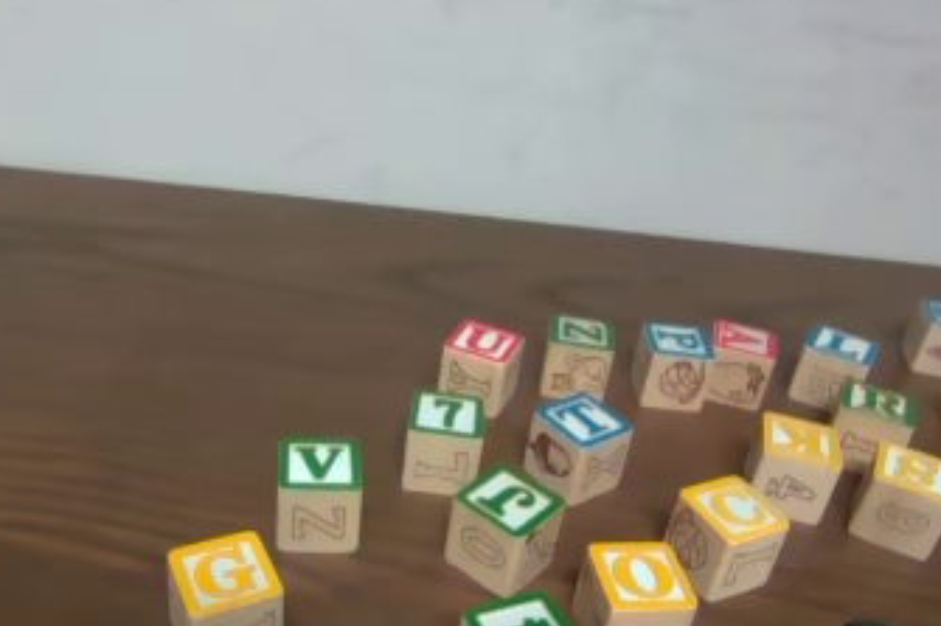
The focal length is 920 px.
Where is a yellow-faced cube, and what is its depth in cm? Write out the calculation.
Pixel: (908, 501)
Edges: (888, 549), (925, 454)
Size in pixels = sqrt((925 - 888)^2 + (549 - 454)^2) = 102 px
True size ≈ 4.0 cm
Depth = focal length * true size / size in pixels = 920 * 4.0 / 102 = 36.1 cm
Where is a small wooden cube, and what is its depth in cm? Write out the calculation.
Pixel: (228, 599)
Edges: (173, 618), (282, 590)
Size in pixels = sqrt((282 - 173)^2 + (618 - 590)^2) = 113 px
True size ≈ 3.4 cm
Depth = focal length * true size / size in pixels = 920 * 3.4 / 113 = 27.7 cm
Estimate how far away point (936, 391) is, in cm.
46.7
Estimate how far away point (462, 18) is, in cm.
55.9
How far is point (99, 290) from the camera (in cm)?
49.0
